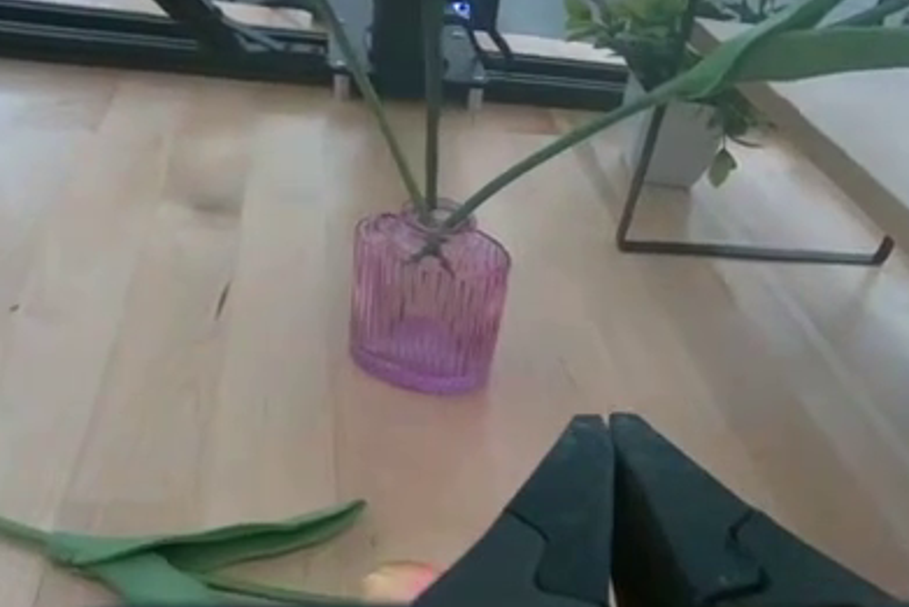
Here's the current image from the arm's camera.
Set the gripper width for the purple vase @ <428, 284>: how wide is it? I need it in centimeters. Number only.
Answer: 6.4
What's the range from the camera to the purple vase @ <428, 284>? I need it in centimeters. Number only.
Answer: 31.5
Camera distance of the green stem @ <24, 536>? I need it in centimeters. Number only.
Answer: 25.1
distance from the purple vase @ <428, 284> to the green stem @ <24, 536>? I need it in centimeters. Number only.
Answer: 16.7
